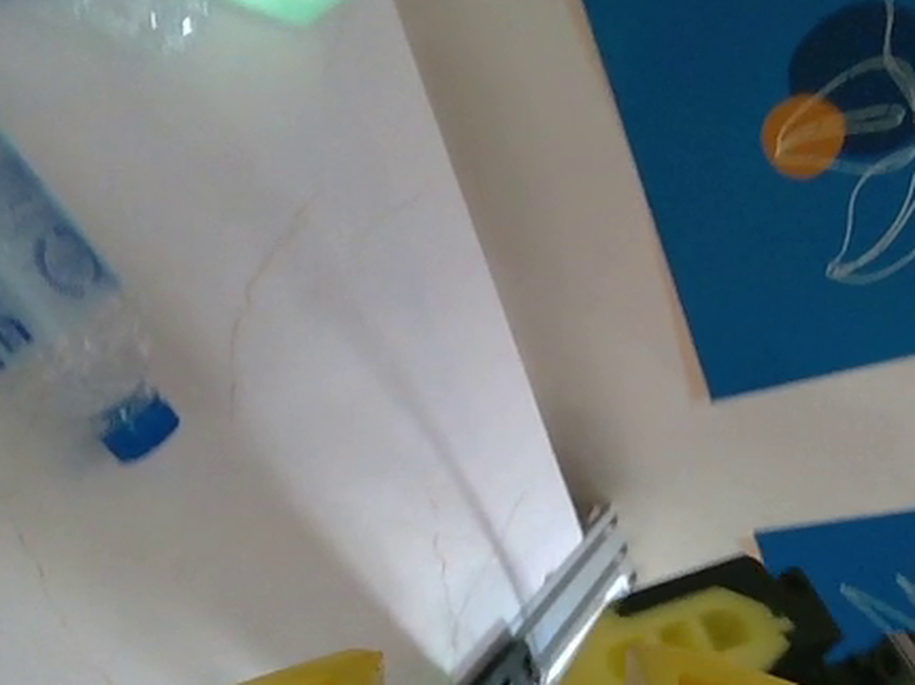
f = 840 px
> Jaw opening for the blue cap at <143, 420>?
3.1 centimetres
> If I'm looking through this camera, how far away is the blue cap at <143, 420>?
36.4 centimetres
